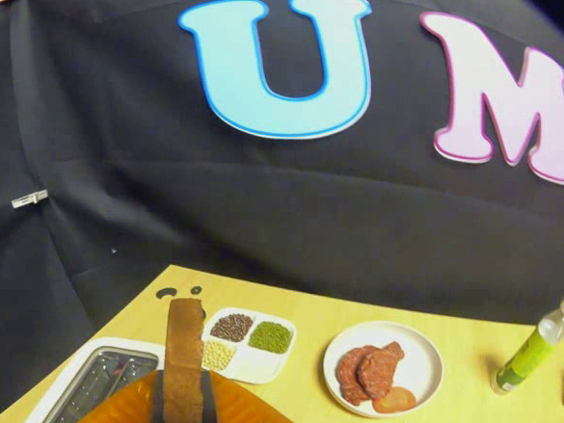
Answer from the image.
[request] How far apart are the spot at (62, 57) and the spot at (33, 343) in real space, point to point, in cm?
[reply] Straight line: 91.1 centimetres.
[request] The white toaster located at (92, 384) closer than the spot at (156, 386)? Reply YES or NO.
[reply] NO.
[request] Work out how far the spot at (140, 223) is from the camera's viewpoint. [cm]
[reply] Its depth is about 73.2 centimetres.
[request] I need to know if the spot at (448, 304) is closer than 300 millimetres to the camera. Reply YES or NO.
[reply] NO.
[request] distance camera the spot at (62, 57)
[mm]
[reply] Its depth is about 577 millimetres.
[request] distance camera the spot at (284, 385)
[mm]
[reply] That's 407 millimetres.
